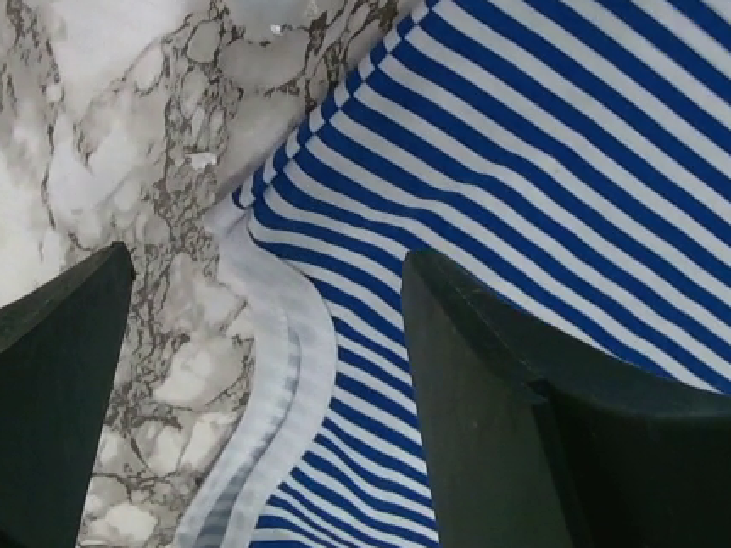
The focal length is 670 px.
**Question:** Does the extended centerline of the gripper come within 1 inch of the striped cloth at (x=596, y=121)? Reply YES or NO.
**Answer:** NO

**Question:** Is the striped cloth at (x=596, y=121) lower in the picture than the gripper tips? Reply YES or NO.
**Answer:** NO

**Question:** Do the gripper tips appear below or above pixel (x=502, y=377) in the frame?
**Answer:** above

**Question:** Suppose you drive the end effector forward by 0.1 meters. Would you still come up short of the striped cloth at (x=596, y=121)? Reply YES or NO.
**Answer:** NO

